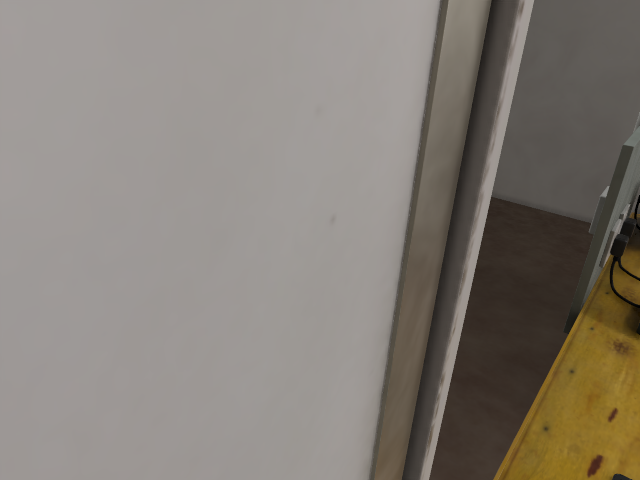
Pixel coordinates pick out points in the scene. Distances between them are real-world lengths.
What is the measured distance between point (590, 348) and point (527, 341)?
55.08 inches

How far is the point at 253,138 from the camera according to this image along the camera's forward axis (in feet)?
0.468

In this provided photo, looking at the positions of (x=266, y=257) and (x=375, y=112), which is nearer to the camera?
(x=266, y=257)

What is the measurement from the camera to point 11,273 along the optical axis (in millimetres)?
99

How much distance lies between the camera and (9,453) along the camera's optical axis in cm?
11.1

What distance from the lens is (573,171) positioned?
3.476 meters

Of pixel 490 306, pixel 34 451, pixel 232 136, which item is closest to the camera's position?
pixel 34 451

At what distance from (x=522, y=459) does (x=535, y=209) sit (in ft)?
10.777

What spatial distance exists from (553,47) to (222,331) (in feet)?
12.185

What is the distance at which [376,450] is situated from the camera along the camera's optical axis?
31.3cm

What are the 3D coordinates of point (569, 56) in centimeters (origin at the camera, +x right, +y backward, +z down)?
(156.2, -327.8, -114.9)

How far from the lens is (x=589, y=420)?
75.6 centimetres

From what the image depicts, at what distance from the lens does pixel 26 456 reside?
0.114 meters

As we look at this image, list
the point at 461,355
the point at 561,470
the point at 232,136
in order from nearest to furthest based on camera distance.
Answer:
the point at 232,136
the point at 561,470
the point at 461,355

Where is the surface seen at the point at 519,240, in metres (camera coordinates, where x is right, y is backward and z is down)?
(1.211, -3.179, 0.003)

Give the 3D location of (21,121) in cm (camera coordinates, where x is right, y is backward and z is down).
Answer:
(-5.3, -9.2, -2.1)

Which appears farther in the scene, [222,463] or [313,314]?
[313,314]

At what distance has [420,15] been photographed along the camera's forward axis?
7.79 inches

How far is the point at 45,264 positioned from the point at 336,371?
0.154 metres

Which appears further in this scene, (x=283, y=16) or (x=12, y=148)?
(x=283, y=16)

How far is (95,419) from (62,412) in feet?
0.034

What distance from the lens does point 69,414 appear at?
0.120m

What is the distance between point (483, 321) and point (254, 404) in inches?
91.02
